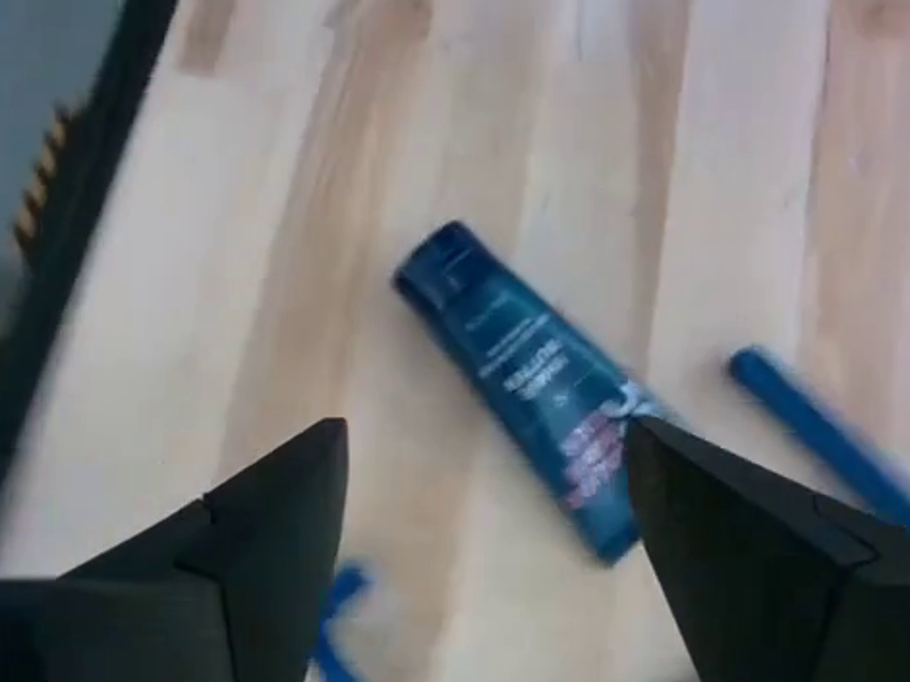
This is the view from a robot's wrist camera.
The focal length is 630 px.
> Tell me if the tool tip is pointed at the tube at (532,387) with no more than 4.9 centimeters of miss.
Yes
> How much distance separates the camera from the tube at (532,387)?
17.9 centimeters
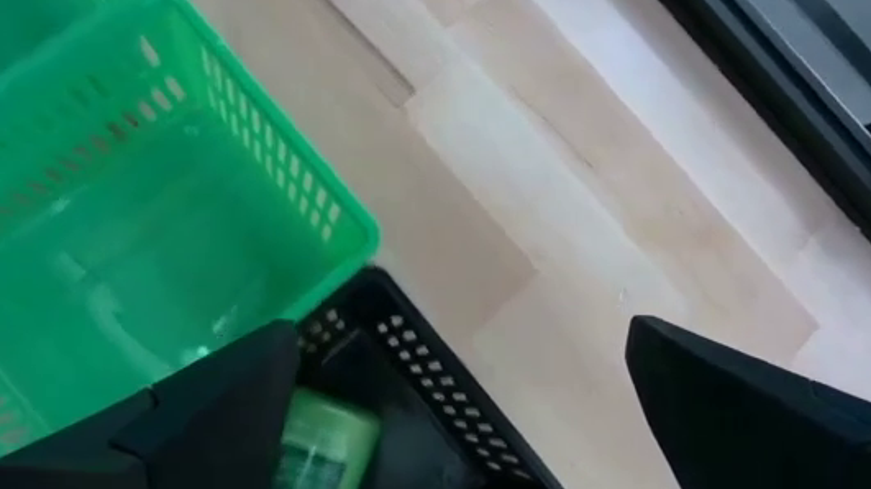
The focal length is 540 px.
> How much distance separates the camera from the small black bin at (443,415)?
21.5 centimeters
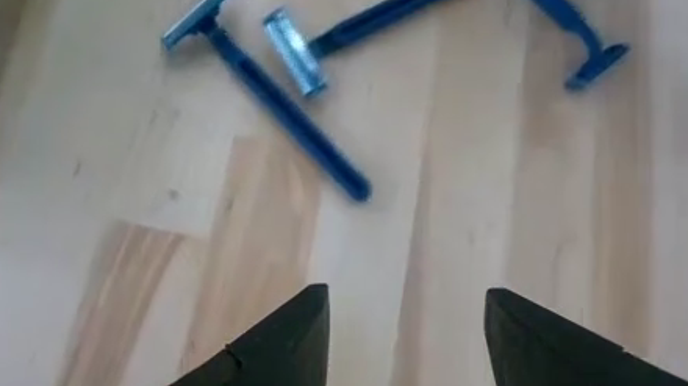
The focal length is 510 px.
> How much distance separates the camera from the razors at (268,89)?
22.6 centimeters
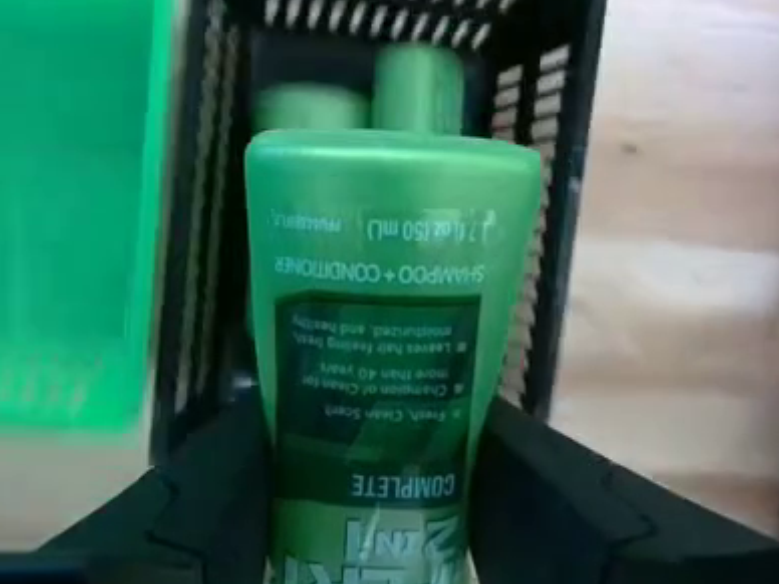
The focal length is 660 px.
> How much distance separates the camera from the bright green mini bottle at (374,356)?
7.9 centimeters
